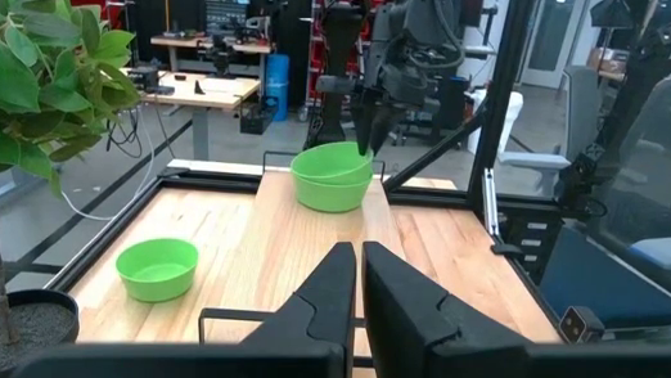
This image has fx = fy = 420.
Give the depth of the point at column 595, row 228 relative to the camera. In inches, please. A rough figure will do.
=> 64
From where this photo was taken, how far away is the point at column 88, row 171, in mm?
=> 2809
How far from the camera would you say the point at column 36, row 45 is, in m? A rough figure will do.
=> 0.26
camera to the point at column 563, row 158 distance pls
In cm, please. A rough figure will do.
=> 149
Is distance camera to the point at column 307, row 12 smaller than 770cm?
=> Yes
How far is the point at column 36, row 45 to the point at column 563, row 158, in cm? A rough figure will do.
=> 159
